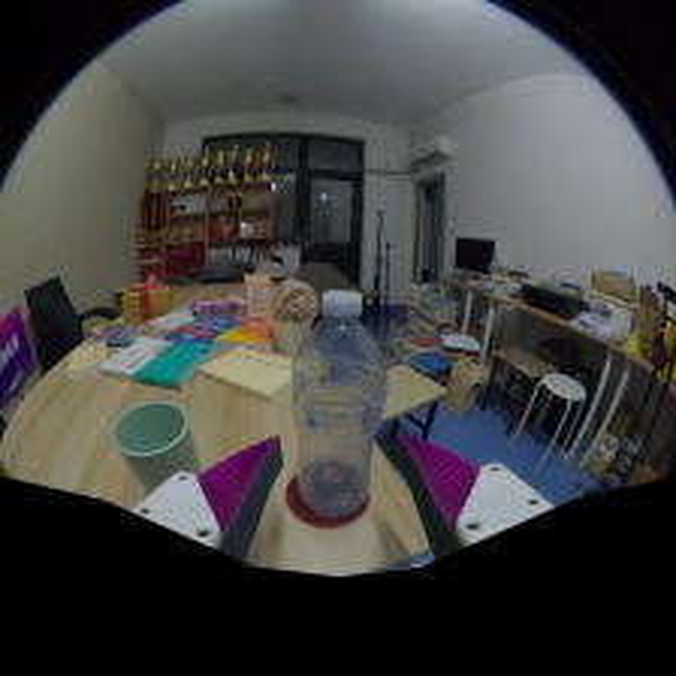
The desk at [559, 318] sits 1176mm from the camera.
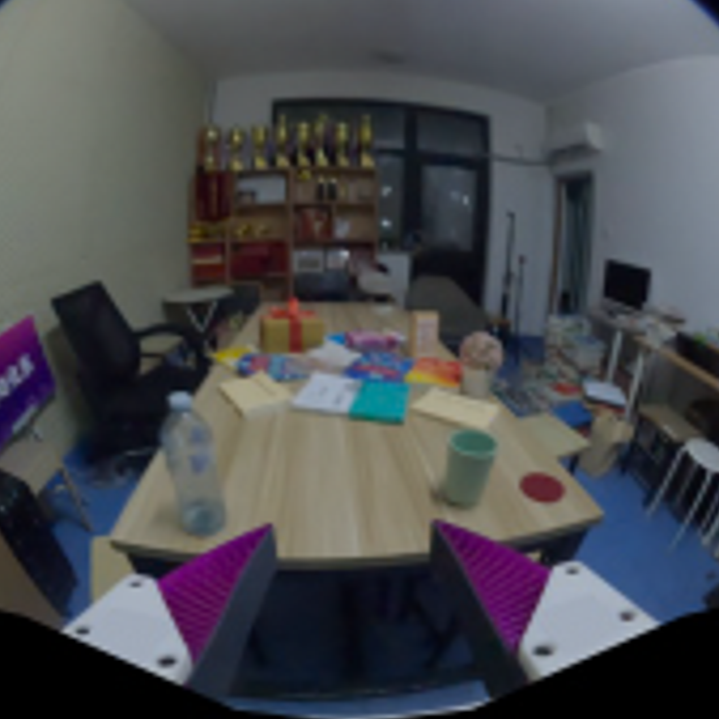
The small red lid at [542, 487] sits 609mm from the camera.
